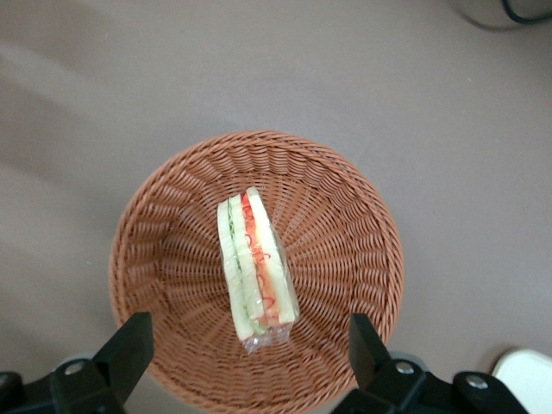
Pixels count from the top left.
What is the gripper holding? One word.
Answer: Nothing
please estimate depth for the basket at pixel (345, 224)
I need it in cm. Answer in a sentence.
Answer: The distance between the lens and the basket at pixel (345, 224) is 37.7 cm.
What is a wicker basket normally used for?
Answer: Holding or carrying things
Estimate the distance from the camera to pixel (444, 213). I need it in cm. Tell me briefly.
Answer: The photo places pixel (444, 213) at a depth of 39.4 cm.
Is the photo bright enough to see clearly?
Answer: Yes, the scene is lit well enough to see clearly.
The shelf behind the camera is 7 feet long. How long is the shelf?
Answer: The shelf is 7 feet long.
